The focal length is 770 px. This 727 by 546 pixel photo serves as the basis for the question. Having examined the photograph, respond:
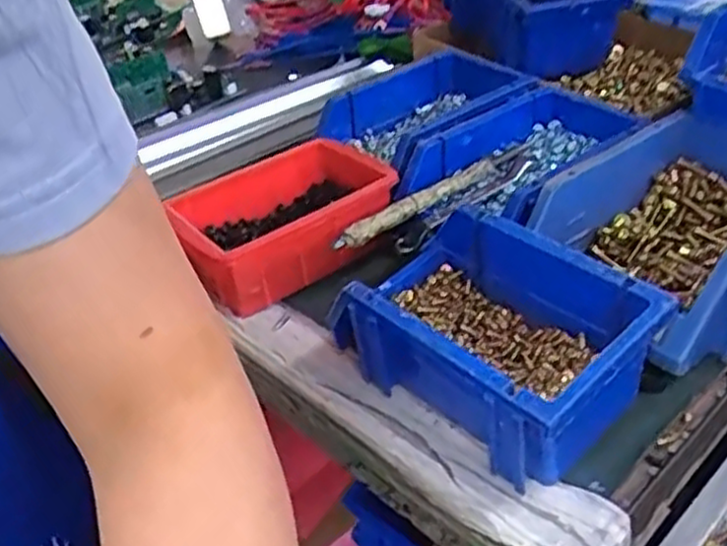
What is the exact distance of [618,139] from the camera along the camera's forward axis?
53.6 cm

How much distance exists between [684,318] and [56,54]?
12.64 inches

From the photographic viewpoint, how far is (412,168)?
53.0 cm

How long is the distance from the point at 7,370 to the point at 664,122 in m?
0.468

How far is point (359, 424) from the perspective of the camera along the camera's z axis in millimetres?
420

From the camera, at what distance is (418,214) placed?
20.33 inches

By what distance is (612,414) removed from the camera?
376 millimetres

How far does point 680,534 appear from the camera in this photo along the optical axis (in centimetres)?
39.0

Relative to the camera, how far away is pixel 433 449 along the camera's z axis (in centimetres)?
40.4

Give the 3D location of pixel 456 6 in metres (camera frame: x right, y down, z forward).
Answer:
(0.089, -0.255, 0.733)

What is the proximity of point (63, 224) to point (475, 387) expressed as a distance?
200mm

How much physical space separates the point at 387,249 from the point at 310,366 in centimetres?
10.5

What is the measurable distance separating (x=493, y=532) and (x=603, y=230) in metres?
0.215

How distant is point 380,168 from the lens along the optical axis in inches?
21.28

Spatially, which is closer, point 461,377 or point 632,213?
point 461,377

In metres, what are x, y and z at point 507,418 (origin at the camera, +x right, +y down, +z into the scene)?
(0.066, 0.066, 0.348)

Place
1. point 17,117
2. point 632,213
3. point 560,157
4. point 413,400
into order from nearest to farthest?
point 17,117
point 413,400
point 632,213
point 560,157

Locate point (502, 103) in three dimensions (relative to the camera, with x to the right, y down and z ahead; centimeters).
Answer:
(10.9, -13.3, 60.2)

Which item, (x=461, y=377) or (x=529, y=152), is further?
(x=529, y=152)

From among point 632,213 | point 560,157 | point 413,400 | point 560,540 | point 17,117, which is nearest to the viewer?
point 17,117

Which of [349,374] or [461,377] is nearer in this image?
[461,377]

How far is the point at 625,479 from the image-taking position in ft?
1.252

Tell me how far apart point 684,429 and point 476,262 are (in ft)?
0.481
